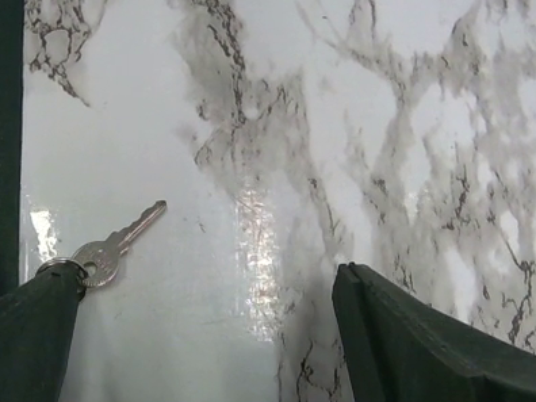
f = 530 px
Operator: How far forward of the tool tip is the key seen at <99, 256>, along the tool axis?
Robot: 1.0 centimetres from the fingertips.
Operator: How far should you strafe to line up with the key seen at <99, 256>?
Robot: Probably 3.4 centimetres to the left.
